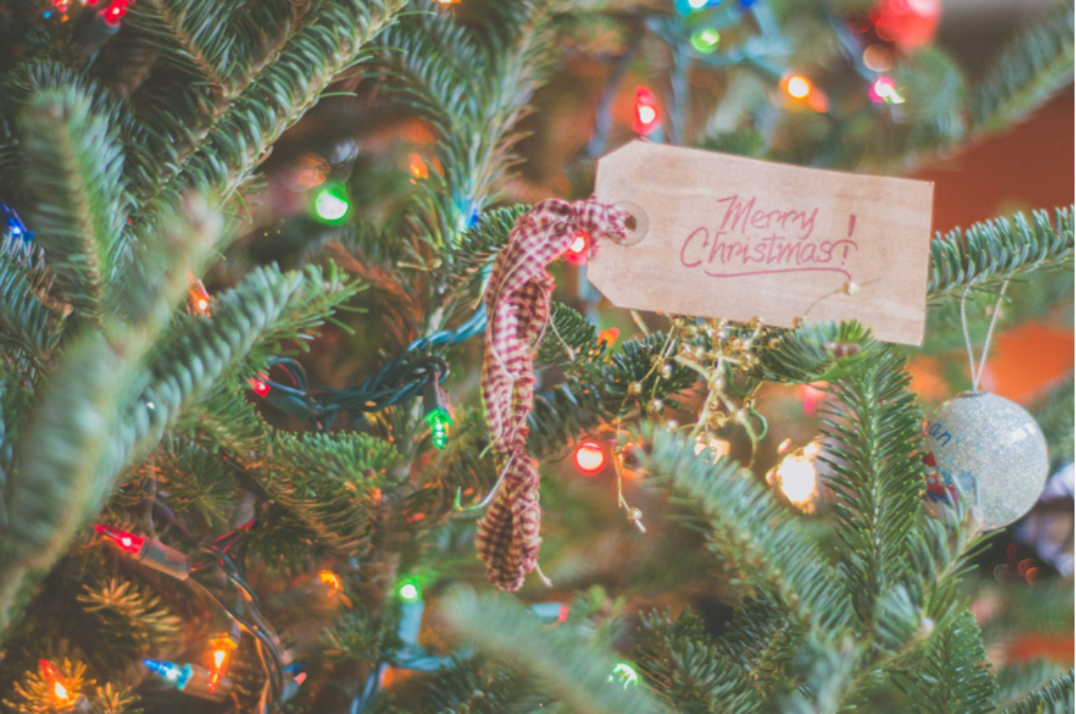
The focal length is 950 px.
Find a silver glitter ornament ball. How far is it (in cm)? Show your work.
Pixel: (984, 457)
Opposite edges: (945, 402), (1024, 513)
Apparent size = √((1024 − 945)² + (513 − 402)²) = 136 px
True size ≈ 5.4 cm
Distance = focal length × true size / apparent size = 950 × 5.4 / 136 = 37.7 cm
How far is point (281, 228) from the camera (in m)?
0.462
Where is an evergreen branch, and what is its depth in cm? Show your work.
Pixel: (875, 475)
Opposite edges: (869, 622), (878, 351)
Apparent size = √((878 − 869)² + (622 − 351)²) = 271 px
True size ≈ 9.3 cm
Distance = focal length × true size / apparent size = 950 × 9.3 / 271 = 32.6 cm
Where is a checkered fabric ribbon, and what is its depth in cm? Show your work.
Pixel: (515, 372)
Opposite edges: (495, 585), (553, 199)
Apparent size = √((553 − 495)² + (585 − 199)²) = 390 px
True size ≈ 13.6 cm
Distance = focal length × true size / apparent size = 950 × 13.6 / 390 = 33.1 cm
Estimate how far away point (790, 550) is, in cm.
29.2
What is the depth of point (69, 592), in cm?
43.4
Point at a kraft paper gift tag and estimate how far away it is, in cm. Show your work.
Pixel: (766, 242)
Opposite edges: (599, 199), (927, 262)
Apparent size = √((927 − 599)² + (262 − 199)²) = 334 px
True size ≈ 12.2 cm
Distance = focal length × true size / apparent size = 950 × 12.2 / 334 = 34.7 cm
